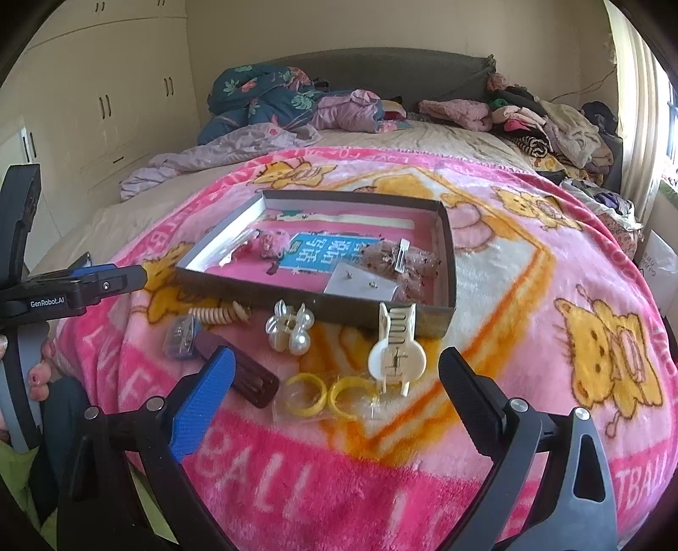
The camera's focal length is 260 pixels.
pixel x=448, y=296 distance to camera ... 22.8 cm.
pixel x=359, y=290 z-depth ... 24.6 cm.
line length pixel x=413, y=482 to pixel x=448, y=296 ... 16.4 cm.
measured depth of pixel x=413, y=482 ... 13.4 cm.
d(pixel x=331, y=56, pixel x=426, y=212) ... 207.8 cm.
3D distance between pixel x=413, y=203 and pixel x=518, y=300 ... 21.1 cm.
